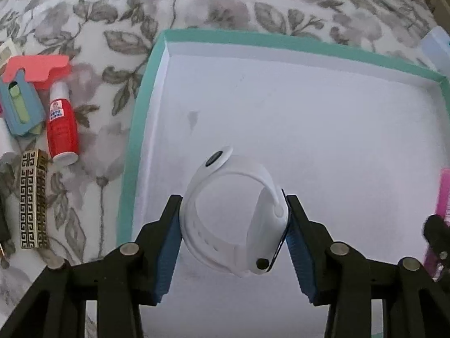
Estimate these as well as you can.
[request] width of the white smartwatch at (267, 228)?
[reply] roughly 49 millimetres
